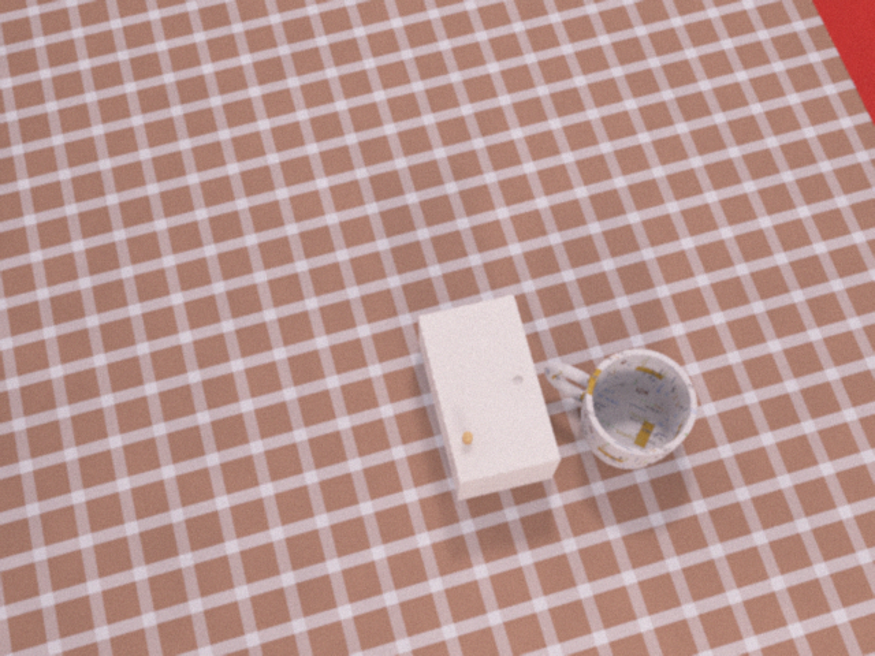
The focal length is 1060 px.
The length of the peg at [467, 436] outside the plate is 1.1 cm.
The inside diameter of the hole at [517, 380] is 0.8 cm.
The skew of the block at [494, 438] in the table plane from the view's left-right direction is 76 degrees.
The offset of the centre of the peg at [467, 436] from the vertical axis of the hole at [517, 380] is 6.3 cm.
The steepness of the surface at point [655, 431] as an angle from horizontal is 0 degrees.
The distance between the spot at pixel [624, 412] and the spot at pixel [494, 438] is 13.5 cm.
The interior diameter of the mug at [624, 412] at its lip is 7.7 cm.
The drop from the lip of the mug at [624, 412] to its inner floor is 6.4 cm.
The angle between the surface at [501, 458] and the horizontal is 0 degrees.
